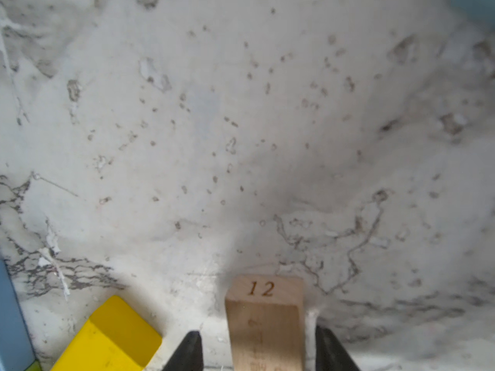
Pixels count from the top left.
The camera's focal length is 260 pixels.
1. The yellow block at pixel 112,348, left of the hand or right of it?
left
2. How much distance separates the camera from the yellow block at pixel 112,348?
10.4 cm
